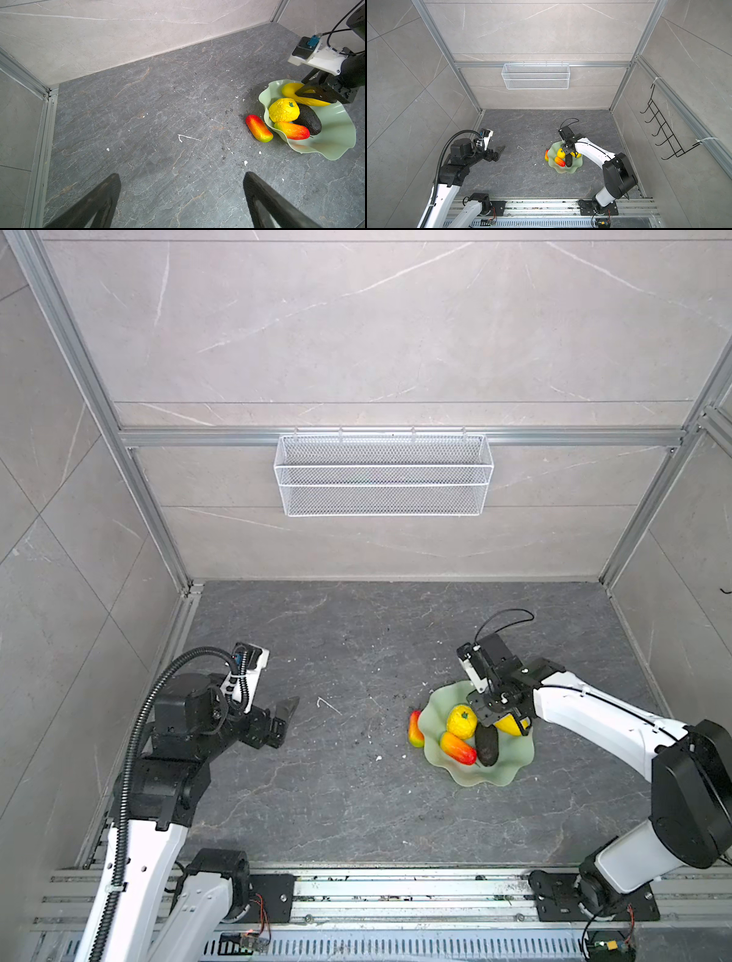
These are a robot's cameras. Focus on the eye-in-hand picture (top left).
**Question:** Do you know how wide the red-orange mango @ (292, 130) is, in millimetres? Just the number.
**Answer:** 40

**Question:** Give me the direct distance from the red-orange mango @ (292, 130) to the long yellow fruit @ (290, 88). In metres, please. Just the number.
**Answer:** 0.120

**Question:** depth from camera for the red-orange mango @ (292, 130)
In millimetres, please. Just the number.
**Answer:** 347

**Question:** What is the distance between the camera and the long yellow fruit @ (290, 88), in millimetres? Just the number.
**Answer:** 384

